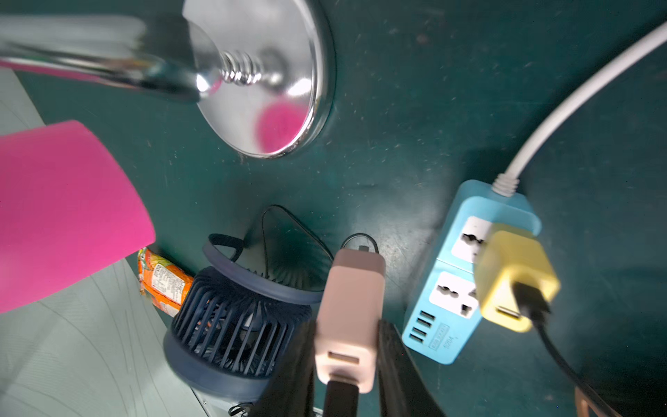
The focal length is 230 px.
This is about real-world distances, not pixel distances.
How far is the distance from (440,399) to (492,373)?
7.8 cm

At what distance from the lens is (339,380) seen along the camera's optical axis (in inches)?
3.60

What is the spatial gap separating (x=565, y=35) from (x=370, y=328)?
0.188 meters

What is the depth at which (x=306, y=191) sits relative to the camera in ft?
0.802

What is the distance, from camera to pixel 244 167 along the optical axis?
26.5cm

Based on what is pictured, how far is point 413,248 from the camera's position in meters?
0.221

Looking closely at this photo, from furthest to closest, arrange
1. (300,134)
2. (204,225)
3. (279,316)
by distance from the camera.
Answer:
(204,225) → (279,316) → (300,134)

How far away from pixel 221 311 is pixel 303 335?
14.9 centimetres

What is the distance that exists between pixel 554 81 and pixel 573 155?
4.7cm

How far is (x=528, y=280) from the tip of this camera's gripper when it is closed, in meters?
0.103

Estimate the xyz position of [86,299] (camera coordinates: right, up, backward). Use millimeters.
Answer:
(-460, -161, -429)

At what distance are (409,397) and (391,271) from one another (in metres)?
0.183

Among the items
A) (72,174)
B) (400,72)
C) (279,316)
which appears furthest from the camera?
(279,316)

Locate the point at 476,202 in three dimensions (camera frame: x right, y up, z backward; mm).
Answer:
(95, 2, -157)

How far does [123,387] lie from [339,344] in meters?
0.656

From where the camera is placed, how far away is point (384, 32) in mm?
170

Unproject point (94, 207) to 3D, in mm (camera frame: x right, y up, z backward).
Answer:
(-124, -1, -120)

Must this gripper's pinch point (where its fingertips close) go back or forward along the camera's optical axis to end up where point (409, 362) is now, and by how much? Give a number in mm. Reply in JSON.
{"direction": "back", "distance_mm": 22}

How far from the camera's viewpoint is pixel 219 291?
213mm

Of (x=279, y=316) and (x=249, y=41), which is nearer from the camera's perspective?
(x=249, y=41)

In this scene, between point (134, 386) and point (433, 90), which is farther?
point (134, 386)

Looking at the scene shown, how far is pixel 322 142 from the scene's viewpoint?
218 millimetres

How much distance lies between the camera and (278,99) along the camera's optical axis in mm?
194

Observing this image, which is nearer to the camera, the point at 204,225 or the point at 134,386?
the point at 204,225

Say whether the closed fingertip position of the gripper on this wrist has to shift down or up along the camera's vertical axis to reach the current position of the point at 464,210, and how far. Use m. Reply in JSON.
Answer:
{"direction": "up", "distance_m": 0.047}

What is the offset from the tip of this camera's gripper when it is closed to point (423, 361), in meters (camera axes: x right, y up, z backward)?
(0.100, -0.116, -0.172)

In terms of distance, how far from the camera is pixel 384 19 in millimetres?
167
